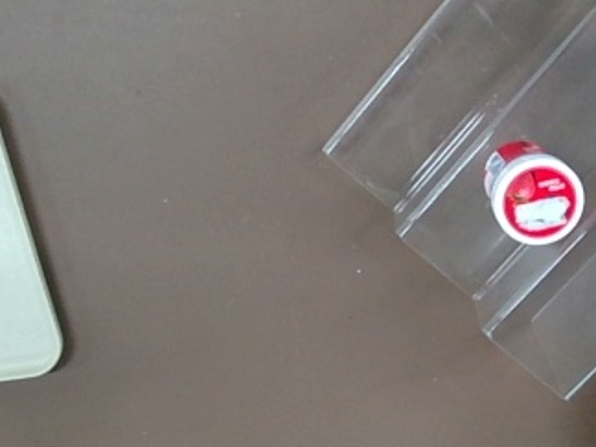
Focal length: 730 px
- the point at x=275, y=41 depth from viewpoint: 585mm.
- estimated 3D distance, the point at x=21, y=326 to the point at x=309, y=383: 249mm.
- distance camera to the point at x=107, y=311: 665mm.
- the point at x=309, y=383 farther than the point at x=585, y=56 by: 106mm.
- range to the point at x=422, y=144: 588mm.
